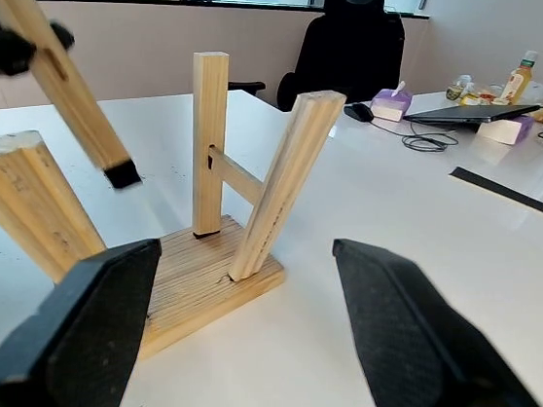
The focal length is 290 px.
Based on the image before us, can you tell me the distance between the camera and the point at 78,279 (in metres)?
0.064

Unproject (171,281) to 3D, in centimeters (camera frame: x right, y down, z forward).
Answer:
(-10.9, 8.6, 31.3)

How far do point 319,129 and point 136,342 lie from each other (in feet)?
0.573

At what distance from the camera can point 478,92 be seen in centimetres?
105.9

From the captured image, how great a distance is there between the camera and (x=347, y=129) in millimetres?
816

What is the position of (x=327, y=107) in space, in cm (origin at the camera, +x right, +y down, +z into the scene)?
(3.7, -6.3, 20.4)

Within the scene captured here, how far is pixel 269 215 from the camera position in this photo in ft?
0.823

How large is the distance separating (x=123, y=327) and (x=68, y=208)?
0.363ft

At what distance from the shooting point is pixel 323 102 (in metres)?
0.201

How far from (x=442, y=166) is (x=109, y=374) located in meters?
0.739

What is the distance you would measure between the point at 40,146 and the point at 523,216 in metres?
0.655

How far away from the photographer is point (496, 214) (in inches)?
20.37

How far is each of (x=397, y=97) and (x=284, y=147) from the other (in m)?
0.792

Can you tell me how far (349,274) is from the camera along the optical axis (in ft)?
0.300

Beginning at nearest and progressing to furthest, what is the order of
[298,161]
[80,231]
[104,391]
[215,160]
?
[104,391]
[80,231]
[298,161]
[215,160]

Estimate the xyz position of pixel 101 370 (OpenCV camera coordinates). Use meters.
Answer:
(-0.038, 0.037, 0.061)

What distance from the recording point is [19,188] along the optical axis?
133 millimetres

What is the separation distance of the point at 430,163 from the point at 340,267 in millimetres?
669

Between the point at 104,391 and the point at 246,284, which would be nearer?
the point at 104,391

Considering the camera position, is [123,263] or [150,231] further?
[150,231]

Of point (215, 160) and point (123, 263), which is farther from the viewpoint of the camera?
point (215, 160)

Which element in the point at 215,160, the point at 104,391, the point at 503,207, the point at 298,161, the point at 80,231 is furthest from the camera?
the point at 503,207

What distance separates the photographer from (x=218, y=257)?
0.350 meters
